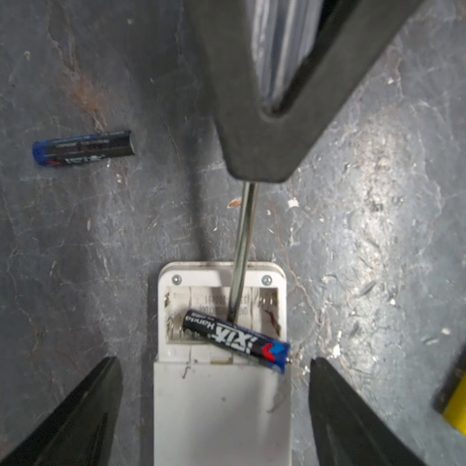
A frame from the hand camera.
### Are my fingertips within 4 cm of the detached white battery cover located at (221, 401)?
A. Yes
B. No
A

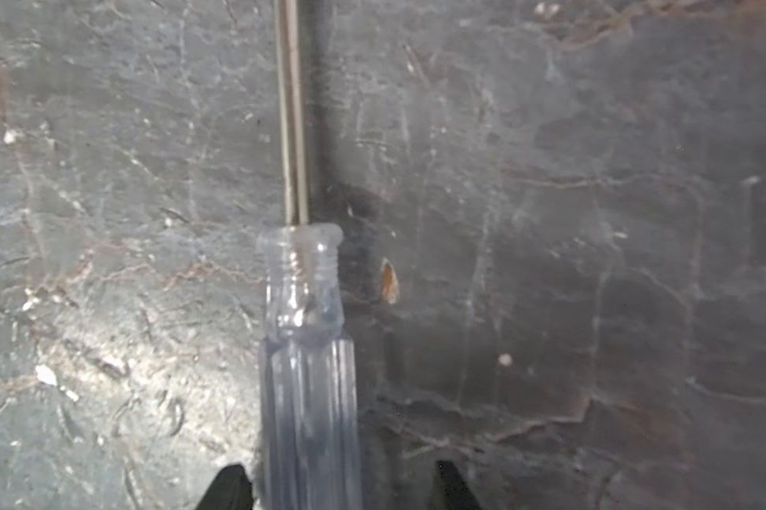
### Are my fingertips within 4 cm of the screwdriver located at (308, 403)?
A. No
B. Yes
B

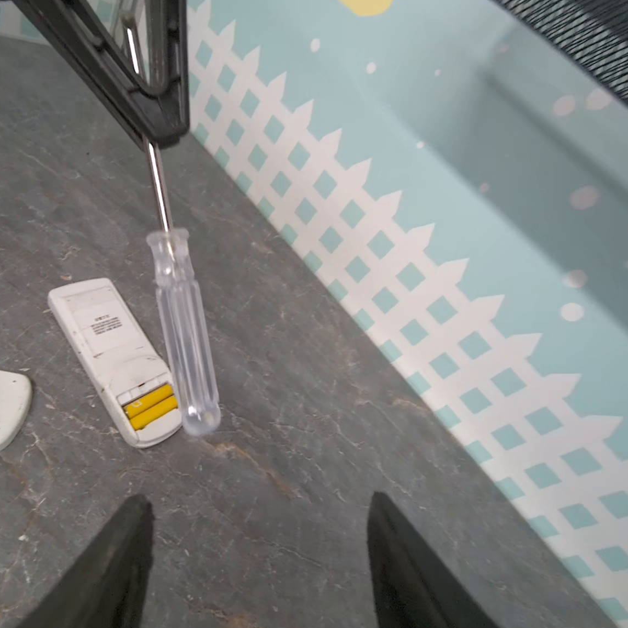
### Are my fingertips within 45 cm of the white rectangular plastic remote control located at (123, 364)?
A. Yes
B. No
A

